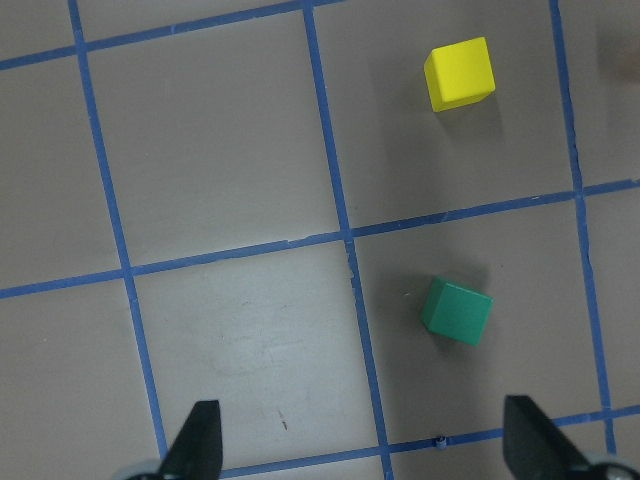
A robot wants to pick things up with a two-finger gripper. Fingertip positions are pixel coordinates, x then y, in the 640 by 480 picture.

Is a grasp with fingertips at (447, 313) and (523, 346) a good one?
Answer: No

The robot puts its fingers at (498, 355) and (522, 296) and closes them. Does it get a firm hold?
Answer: No

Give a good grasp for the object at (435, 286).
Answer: [[452, 265], [459, 348]]

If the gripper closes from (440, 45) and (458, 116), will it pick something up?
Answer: Yes

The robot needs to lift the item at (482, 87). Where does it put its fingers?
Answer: [[412, 99], [499, 61]]

